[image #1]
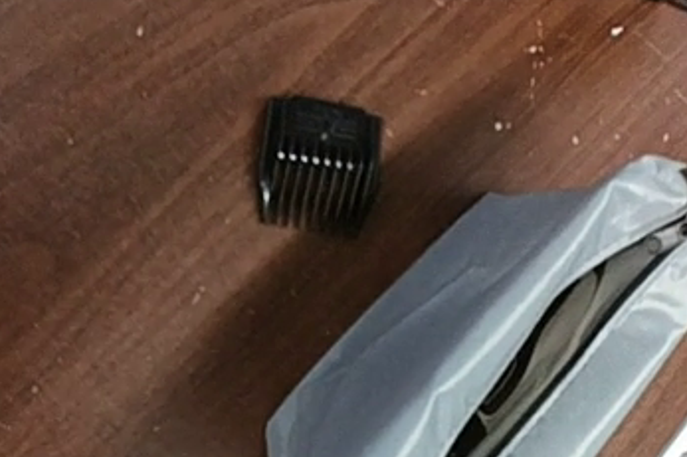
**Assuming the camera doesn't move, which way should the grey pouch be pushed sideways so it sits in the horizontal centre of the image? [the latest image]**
left

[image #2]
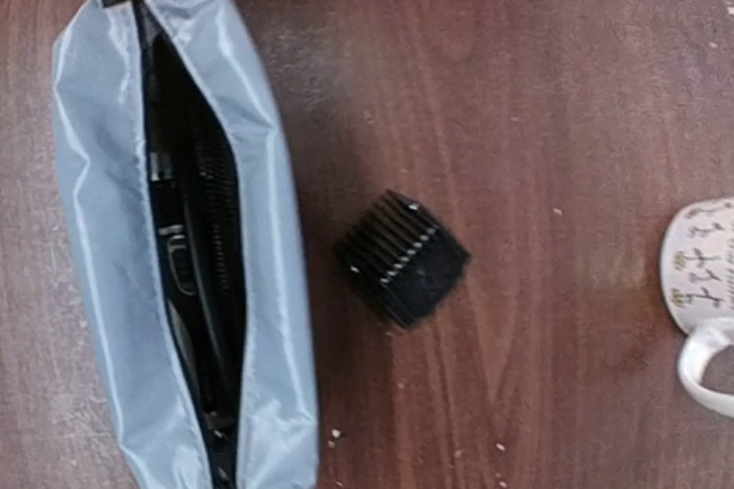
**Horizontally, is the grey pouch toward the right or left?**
left

